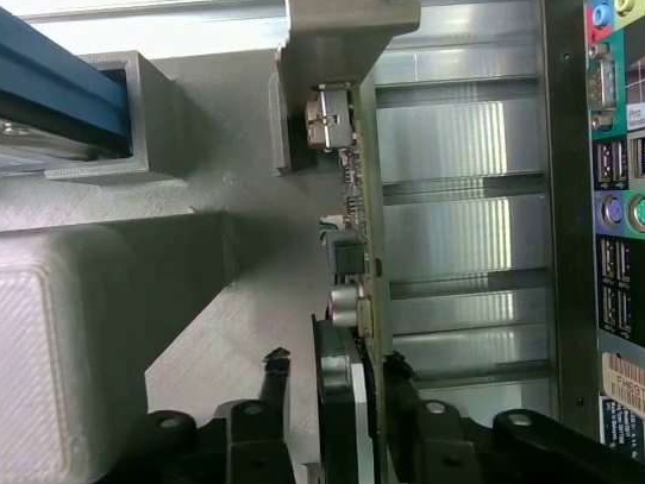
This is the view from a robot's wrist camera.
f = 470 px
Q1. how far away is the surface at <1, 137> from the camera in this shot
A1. 10.4 cm.

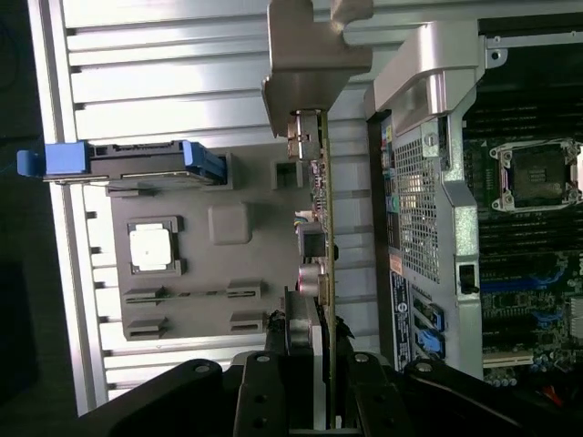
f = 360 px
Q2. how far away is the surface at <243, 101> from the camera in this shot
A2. 39.2 cm.

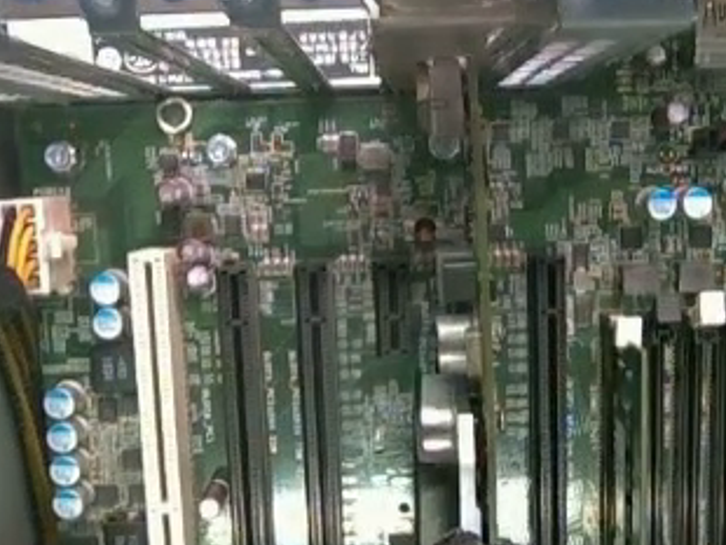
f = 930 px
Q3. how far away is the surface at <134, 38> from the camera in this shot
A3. 14.6 cm.

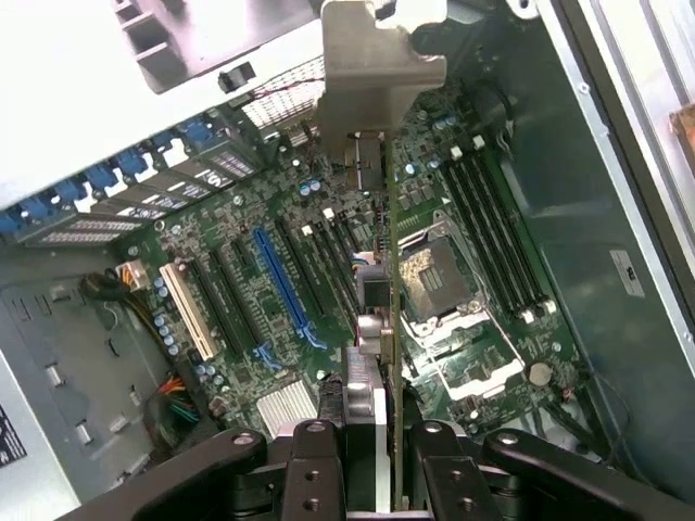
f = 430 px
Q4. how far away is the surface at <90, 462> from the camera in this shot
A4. 24.5 cm.

